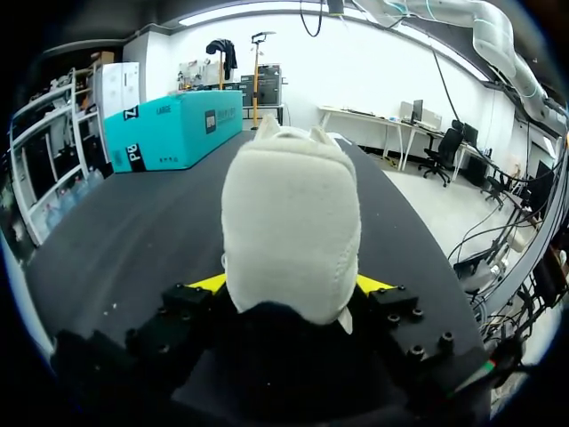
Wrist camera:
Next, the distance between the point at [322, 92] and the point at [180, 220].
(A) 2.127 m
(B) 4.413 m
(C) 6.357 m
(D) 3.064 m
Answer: (D) 3.064 m
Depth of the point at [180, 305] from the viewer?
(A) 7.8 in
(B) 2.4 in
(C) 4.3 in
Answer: (B) 2.4 in
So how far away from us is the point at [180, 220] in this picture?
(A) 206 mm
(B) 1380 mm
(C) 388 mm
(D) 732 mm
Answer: (A) 206 mm
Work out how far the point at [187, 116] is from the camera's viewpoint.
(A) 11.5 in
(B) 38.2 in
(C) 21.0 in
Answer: (A) 11.5 in
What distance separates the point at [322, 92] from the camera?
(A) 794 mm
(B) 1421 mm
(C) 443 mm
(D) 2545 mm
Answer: (D) 2545 mm
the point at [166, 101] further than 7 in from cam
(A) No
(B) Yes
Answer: (B) Yes
